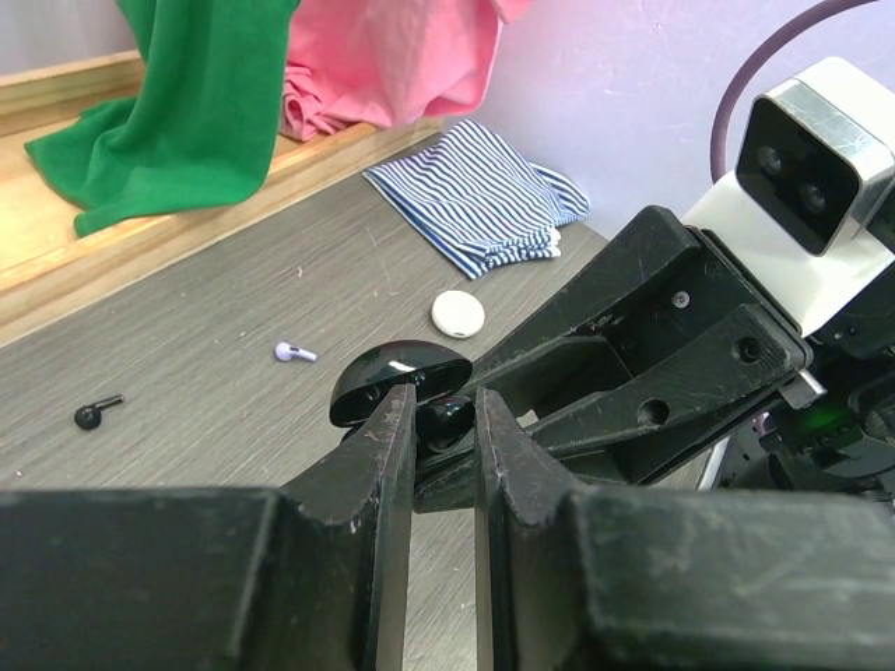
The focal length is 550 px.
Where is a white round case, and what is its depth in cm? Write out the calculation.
Location: (459, 313)
Opposite edges: (431, 315), (484, 315)
Size in pixels = 484 - 431 = 53 px
Physical size ≈ 5.0 cm
Distance from the camera = focal length · physical size / size in pixels = 550 · 5.0 / 53 = 51.9 cm
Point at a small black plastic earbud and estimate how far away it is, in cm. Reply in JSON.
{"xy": [88, 417], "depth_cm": 36.3}
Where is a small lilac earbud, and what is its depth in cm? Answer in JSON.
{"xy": [291, 352], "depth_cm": 43.6}
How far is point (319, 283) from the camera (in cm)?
50.5
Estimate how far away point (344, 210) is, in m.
0.580
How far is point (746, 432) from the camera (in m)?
0.498
